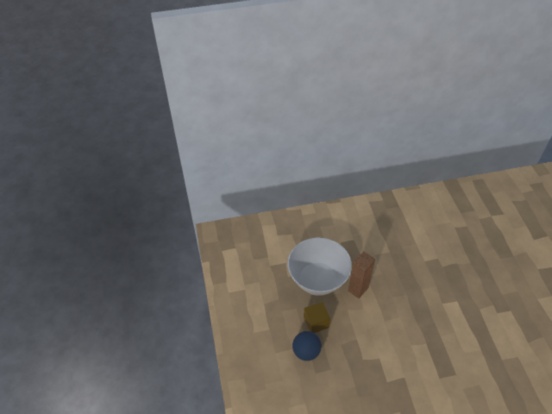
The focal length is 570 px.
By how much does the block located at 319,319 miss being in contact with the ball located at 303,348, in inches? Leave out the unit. 0.4
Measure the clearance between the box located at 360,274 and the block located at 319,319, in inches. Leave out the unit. 2.8
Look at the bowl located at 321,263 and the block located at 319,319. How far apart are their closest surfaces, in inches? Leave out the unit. 0.6
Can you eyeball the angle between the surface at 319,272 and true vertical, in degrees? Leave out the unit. 90
